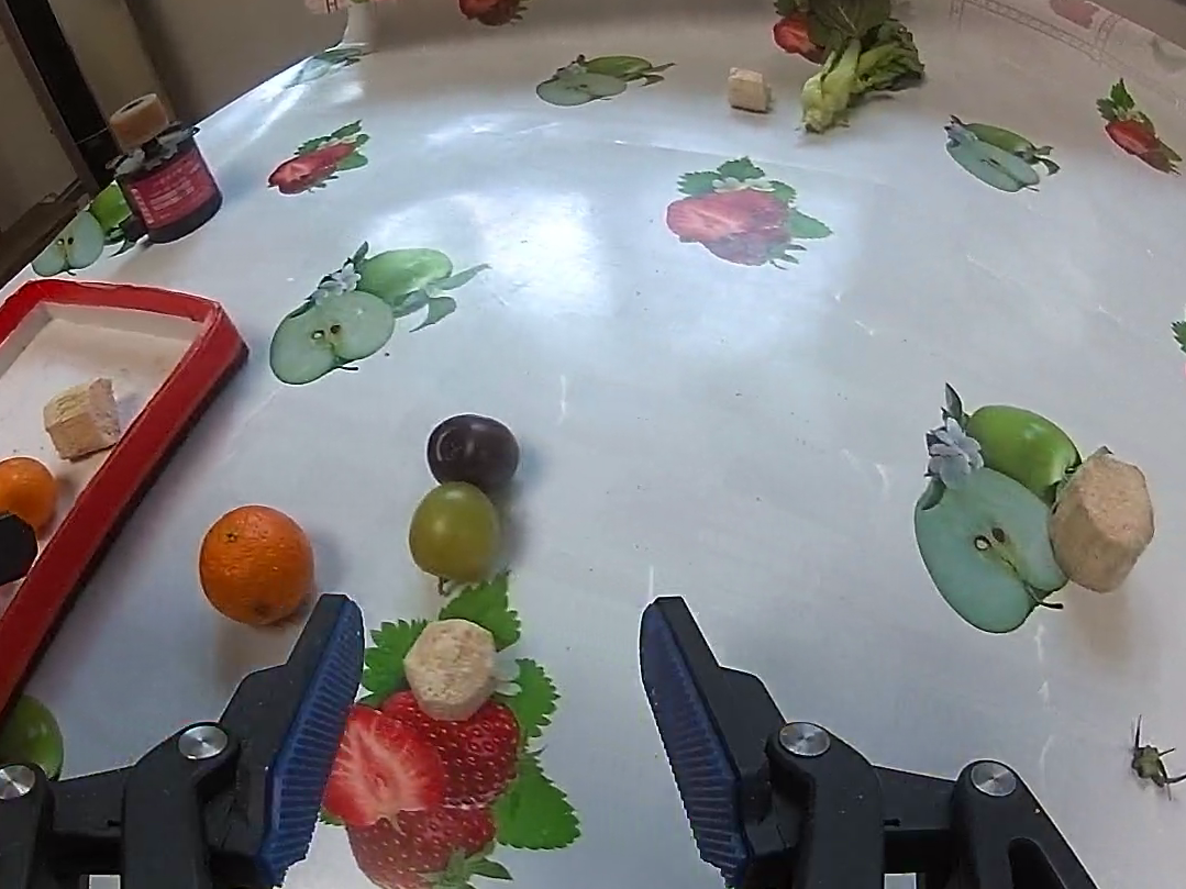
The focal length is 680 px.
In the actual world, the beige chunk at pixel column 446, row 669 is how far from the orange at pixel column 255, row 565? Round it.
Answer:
Estimated: 6 cm.
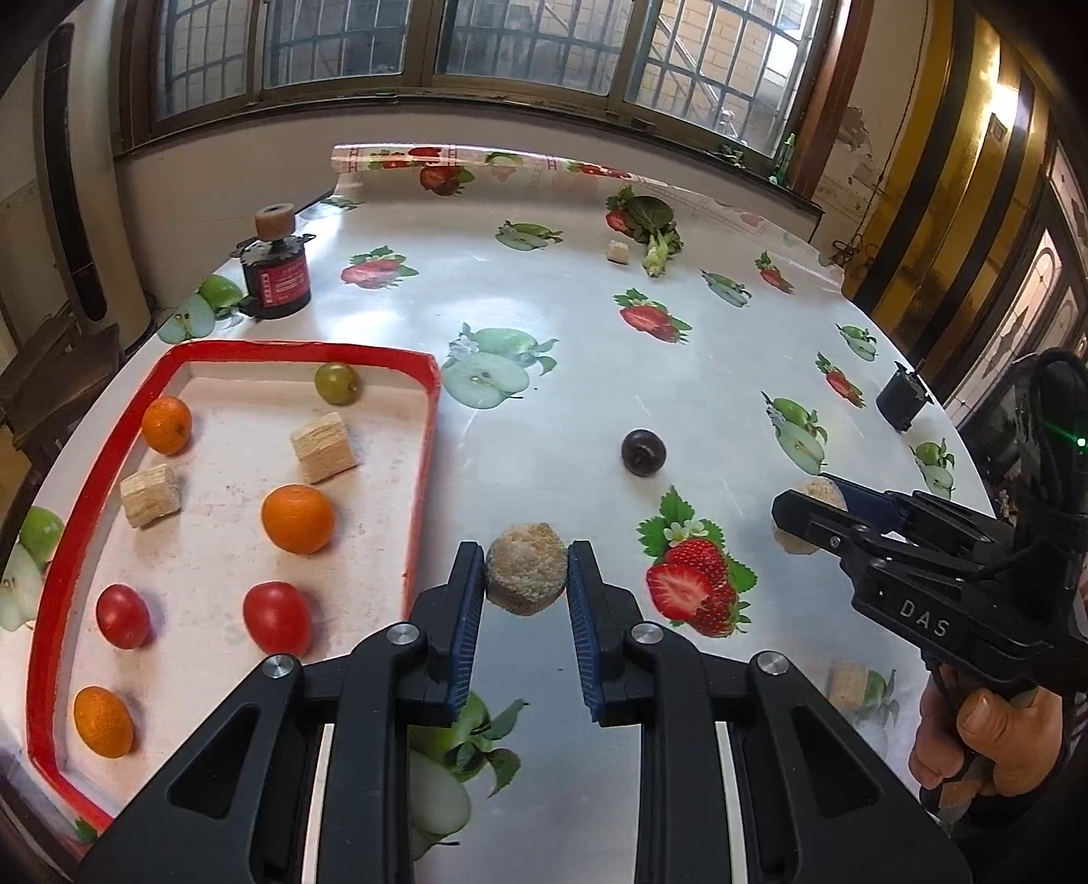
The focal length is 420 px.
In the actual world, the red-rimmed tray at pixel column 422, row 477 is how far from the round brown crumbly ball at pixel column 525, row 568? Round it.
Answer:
Estimated: 9 cm.
